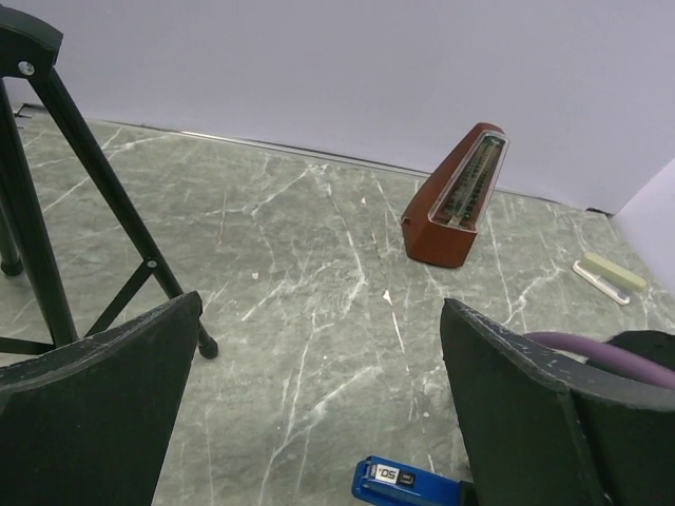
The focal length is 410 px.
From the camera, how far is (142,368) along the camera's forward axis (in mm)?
107

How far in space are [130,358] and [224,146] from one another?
2.058 ft

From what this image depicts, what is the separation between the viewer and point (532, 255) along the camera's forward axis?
72.5cm

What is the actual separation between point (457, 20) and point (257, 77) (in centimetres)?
31.7

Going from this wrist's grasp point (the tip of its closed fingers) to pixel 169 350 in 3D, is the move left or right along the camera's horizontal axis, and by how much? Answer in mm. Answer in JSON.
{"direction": "left", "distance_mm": 44}

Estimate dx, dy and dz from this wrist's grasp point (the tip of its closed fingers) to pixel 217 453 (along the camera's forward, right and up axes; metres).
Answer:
(0.219, -0.100, -0.160)

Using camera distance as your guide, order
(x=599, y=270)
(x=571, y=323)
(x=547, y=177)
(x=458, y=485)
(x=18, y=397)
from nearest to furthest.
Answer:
(x=18, y=397), (x=458, y=485), (x=571, y=323), (x=599, y=270), (x=547, y=177)

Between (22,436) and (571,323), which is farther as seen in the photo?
(571,323)

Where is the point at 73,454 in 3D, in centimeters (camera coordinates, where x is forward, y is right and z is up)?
(7.9, -5.1, -3.9)

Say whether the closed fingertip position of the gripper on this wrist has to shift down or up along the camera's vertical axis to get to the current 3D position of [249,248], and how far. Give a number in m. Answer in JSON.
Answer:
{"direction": "up", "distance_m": 0.027}

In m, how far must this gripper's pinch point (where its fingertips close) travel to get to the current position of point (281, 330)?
0.34

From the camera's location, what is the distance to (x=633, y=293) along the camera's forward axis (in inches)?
29.02

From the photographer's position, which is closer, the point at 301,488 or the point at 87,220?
the point at 301,488

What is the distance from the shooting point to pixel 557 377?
0.08m

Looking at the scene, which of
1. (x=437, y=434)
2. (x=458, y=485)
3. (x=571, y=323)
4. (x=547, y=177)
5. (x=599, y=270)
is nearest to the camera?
(x=458, y=485)

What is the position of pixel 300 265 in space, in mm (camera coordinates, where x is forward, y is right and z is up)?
(550, -48, -13)

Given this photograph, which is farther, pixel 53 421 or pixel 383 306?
pixel 383 306

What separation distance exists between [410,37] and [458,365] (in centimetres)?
63.1

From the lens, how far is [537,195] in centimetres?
89.5

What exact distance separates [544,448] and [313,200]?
59.3cm

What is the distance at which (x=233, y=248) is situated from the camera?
0.54 metres

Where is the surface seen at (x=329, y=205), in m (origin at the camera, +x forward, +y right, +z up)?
(0.654, -0.010, 0.080)

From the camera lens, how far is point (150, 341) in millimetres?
111

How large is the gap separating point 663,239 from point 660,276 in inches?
3.06

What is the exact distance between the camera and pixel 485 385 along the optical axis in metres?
0.10

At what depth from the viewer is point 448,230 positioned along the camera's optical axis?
58.6 centimetres

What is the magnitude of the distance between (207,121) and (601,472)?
0.73 metres
